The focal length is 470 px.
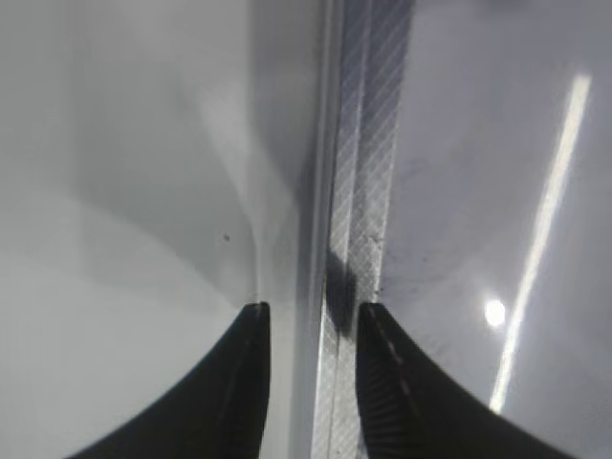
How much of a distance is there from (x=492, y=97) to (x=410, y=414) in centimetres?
9.5

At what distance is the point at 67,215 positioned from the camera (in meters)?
0.120

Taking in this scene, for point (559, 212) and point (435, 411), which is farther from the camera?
point (559, 212)

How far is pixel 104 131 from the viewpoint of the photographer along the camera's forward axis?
115 millimetres

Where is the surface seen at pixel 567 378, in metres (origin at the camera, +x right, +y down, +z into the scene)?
(0.103, 0.065, 0.187)

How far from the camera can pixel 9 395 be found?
5.26 inches

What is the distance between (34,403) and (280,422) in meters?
0.077

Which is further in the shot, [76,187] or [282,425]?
[282,425]

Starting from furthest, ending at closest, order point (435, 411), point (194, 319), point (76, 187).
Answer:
1. point (194, 319)
2. point (76, 187)
3. point (435, 411)

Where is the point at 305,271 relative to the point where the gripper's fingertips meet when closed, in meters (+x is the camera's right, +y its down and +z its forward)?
(-0.003, -0.018, 0.024)

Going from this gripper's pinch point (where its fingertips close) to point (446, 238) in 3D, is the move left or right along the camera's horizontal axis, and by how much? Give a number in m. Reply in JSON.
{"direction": "right", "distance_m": 0.041}

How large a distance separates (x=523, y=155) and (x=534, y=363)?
8.5cm

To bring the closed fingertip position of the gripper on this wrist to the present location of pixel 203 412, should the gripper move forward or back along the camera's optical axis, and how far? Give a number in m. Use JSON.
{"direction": "back", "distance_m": 0.048}

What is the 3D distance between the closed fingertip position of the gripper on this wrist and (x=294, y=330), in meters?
0.032

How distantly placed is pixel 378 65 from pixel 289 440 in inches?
5.11

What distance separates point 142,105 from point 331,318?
8.1cm

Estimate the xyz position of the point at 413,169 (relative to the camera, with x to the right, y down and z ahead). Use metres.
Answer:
(0.031, -0.013, 0.135)

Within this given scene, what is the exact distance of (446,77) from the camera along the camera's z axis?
127mm

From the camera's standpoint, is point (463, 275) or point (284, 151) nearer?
point (284, 151)

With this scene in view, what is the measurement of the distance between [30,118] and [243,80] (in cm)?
5.0

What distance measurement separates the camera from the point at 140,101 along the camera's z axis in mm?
114

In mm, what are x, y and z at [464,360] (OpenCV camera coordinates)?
(56, 52, 168)

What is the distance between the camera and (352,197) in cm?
13.4

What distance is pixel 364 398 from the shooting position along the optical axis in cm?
10.7

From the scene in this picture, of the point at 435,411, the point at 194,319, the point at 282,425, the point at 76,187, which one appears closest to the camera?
the point at 435,411

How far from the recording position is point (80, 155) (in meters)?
0.115

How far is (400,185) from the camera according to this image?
13.6 cm
